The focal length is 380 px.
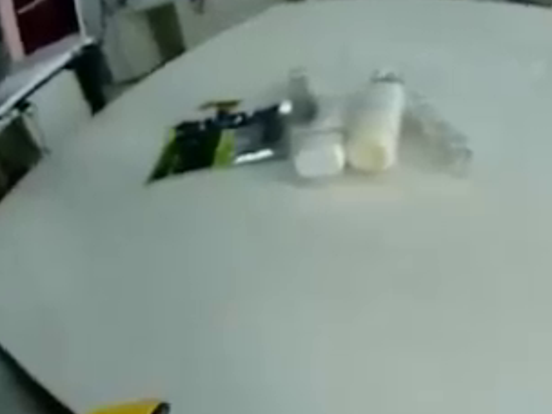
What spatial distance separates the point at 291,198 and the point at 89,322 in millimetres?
192

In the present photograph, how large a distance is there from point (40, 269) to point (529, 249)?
43.0 centimetres

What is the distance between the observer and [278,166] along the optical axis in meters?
0.361

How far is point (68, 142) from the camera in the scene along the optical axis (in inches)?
23.80

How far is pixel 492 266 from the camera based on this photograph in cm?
21.5

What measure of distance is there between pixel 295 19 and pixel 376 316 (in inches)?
34.80

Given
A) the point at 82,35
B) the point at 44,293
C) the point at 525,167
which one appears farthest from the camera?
the point at 82,35

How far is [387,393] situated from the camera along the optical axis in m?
0.174

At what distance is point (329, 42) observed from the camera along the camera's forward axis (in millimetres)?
659

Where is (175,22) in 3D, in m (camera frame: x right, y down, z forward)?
(-1.010, -1.726, 3.259)

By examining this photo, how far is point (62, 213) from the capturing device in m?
0.410

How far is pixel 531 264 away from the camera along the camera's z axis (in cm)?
20.7

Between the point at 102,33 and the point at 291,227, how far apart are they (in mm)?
4047

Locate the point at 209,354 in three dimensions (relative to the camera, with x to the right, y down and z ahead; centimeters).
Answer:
(-4.3, 8.8, 22.0)

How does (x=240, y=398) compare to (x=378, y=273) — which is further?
(x=378, y=273)

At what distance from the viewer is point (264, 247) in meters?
0.280

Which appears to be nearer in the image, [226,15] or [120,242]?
[120,242]
